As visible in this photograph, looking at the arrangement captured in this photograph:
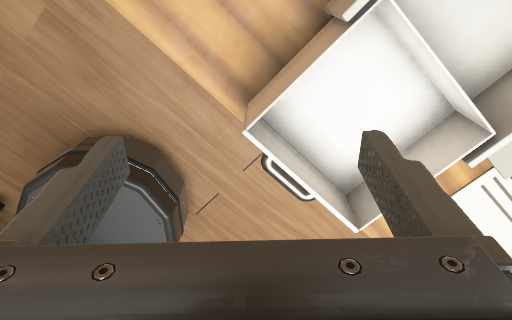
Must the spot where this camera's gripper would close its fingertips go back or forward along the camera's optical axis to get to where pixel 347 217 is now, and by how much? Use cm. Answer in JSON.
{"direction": "forward", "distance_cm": 21.2}

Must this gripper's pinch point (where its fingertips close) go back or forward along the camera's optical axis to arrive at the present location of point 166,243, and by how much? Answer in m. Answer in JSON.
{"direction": "back", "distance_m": 0.087}

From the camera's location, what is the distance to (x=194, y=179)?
4.314 feet

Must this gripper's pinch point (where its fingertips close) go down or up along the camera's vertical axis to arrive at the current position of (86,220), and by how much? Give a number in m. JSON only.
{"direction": "down", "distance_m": 0.026}

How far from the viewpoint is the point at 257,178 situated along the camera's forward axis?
1.312 m

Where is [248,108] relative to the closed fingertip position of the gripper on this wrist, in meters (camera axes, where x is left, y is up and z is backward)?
(0.002, 0.051, -0.204)

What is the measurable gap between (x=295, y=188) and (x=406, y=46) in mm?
187

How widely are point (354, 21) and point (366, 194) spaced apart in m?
0.205

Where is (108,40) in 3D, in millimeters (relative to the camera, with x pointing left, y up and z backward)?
(466, 378, -1082)

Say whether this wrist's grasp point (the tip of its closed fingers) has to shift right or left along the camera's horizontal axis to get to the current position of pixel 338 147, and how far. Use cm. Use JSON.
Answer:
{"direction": "right", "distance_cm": 10.4}

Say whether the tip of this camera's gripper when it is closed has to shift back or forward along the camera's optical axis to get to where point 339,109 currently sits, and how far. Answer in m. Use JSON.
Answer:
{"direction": "forward", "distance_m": 0.221}

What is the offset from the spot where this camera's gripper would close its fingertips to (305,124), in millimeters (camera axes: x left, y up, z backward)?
(-63, 37, -229)

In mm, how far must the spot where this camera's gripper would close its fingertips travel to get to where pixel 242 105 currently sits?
243

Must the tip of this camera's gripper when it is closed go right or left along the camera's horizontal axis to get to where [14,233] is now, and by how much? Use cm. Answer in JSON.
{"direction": "left", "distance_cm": 6.4}

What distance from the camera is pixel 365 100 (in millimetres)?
379

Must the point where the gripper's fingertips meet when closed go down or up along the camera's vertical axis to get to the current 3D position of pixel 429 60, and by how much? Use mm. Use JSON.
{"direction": "up", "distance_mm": 86}

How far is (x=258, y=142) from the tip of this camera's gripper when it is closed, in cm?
16.5

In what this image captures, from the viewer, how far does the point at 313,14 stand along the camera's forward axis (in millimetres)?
354

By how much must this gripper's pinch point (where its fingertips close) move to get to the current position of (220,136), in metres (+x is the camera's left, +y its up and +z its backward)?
(0.122, 0.081, -1.069)

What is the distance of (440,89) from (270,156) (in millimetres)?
200
